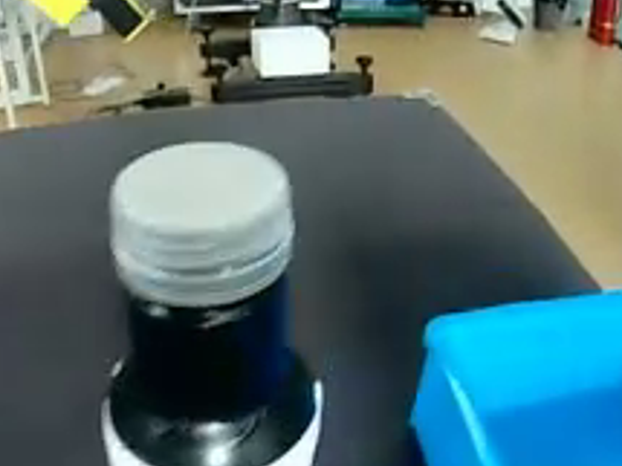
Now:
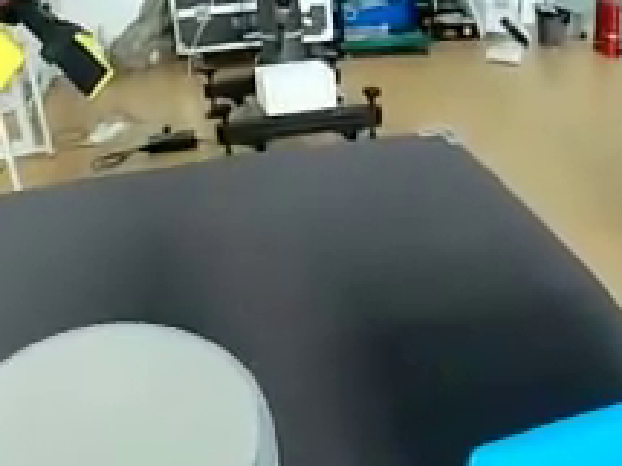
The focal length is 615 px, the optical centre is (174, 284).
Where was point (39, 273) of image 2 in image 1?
[64, 195]
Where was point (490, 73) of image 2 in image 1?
[482, 52]
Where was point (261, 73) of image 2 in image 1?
[257, 36]
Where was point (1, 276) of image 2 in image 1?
[29, 196]
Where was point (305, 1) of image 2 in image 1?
out of view
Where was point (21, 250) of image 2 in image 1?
[47, 175]
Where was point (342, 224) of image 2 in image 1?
[332, 166]
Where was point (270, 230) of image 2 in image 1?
hidden
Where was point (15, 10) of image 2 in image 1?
out of view
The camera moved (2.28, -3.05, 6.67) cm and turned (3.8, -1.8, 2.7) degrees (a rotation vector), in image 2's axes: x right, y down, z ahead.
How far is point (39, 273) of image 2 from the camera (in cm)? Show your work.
Match in image 1: (64, 195)
Lens distortion: small
With the camera's turn undone = (64, 195) rotated by (-3.8, 1.8, -2.7) degrees = (81, 241)
Parallax in x = 81 - 39 = 42 px
Pixels from centre = 81 - 174 = -93 px
Depth = (focal length * move right - pixels from centre * move ahead) / parallax = (615 * 2.28 - (-93) * 6.67) / 42 = (1402.2 - (-620.31)) / 42 = 2022.51 / 42 = 48.2 cm
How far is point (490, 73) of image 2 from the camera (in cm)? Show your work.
Match in image 1: (482, 52)
Lens distortion: too large to triangulate
Depth ~ 294.0 cm
